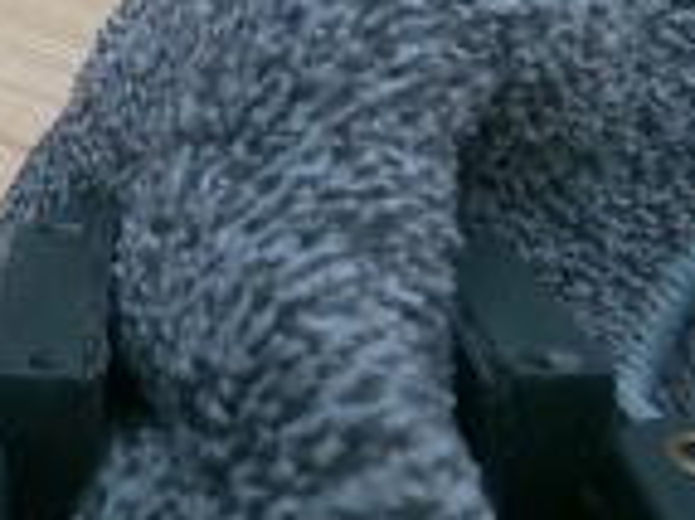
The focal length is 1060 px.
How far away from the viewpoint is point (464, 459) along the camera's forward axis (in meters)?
0.071

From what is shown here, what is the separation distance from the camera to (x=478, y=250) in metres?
0.093

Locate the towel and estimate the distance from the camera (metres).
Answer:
[498, 104], 0.096 metres

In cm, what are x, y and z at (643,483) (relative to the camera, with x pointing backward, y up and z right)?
(-7.2, -1.4, 1.8)

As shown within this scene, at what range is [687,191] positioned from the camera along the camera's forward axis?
0.105 m

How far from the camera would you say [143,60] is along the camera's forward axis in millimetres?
96

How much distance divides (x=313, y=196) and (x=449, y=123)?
1.4 cm

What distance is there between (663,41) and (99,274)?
5.6 cm

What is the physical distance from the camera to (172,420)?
75 mm

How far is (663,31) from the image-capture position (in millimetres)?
103

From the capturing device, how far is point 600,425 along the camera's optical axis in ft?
0.254

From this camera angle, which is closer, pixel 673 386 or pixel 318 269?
pixel 318 269

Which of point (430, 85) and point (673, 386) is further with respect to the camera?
point (673, 386)

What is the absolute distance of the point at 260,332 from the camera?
0.074 meters

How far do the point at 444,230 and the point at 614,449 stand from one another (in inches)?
0.76

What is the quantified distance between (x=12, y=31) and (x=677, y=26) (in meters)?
0.143

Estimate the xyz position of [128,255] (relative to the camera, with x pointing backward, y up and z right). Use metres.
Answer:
(-0.085, 0.000, -0.018)

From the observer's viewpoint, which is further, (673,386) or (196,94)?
(673,386)
